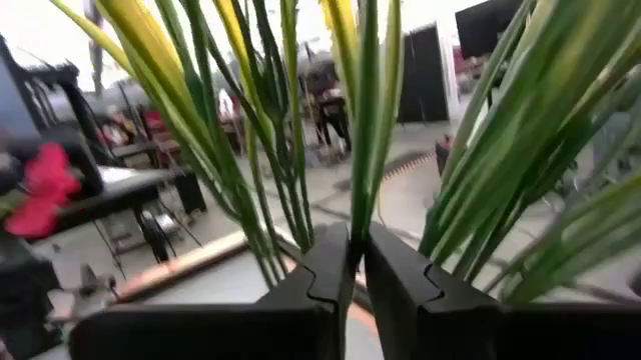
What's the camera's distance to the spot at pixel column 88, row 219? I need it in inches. About 30.9 inches.
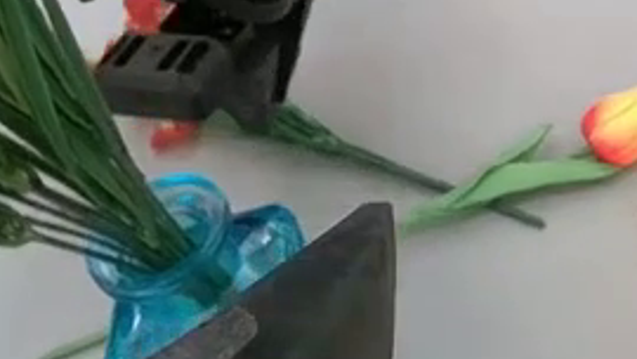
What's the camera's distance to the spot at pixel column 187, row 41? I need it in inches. About 12.8 inches.
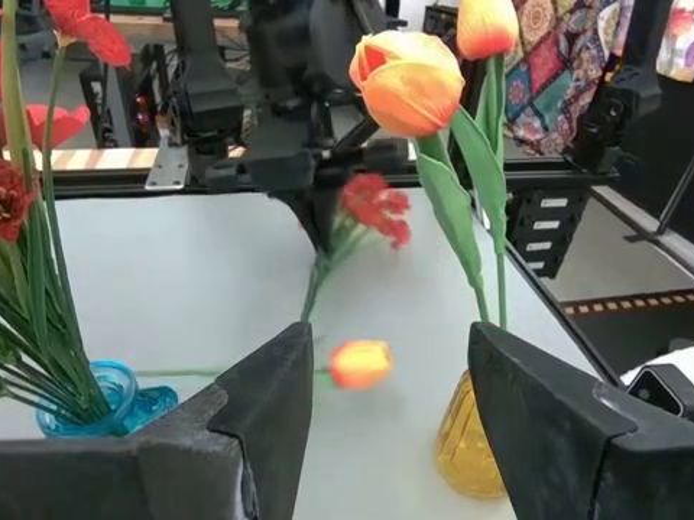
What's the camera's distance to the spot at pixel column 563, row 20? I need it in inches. About 111.5 inches.
